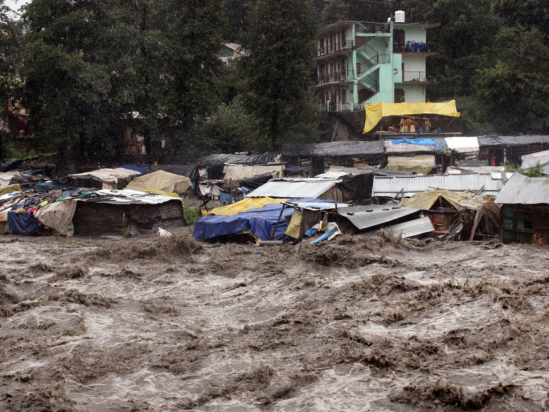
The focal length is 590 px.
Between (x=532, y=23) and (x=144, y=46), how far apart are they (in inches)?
1216

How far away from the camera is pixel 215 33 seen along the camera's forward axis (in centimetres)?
3725

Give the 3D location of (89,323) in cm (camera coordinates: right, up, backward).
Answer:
(-388, -247, -1251)

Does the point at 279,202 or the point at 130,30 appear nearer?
the point at 279,202

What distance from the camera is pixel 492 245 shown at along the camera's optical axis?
61.6 feet

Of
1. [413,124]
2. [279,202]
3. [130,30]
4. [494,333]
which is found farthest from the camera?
[413,124]

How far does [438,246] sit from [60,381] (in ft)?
44.4

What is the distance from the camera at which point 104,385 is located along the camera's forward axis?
9266 millimetres

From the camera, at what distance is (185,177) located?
32.8 metres

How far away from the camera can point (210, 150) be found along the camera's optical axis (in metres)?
41.0

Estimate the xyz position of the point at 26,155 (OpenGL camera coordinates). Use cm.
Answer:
(-1849, 374, -4469)

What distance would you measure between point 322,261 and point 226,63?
134 ft

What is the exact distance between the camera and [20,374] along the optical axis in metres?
9.53

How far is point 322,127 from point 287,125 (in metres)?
8.79

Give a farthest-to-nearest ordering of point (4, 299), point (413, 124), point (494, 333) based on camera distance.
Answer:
point (413, 124)
point (4, 299)
point (494, 333)

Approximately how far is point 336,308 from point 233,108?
3559 cm

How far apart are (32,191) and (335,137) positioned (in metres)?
24.6

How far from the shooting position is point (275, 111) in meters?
38.3

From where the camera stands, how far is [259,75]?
3681 cm

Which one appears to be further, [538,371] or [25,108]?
[25,108]

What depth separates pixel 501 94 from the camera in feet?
139

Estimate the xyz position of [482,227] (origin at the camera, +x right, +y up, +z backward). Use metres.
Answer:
(7.29, -0.76, -20.65)

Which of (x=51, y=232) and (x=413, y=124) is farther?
(x=413, y=124)
